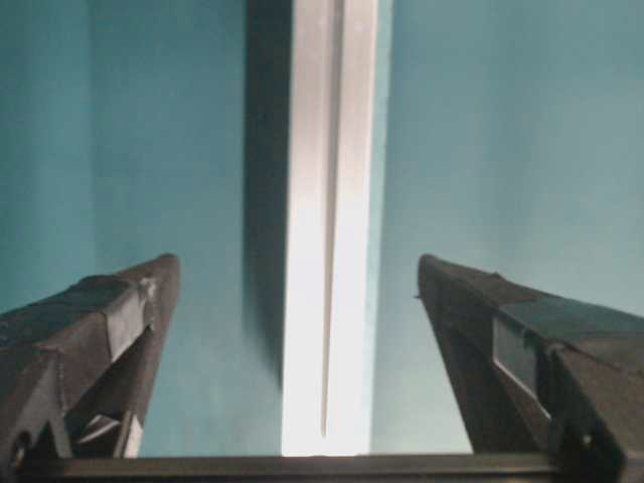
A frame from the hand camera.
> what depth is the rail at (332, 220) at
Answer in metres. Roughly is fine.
0.26 m.
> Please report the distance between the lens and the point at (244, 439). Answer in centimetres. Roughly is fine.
30 cm.
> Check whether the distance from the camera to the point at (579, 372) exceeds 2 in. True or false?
True.
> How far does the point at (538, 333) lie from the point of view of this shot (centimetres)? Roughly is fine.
7 cm.
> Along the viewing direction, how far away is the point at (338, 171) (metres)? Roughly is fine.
0.25 m.
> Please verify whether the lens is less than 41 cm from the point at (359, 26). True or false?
True.
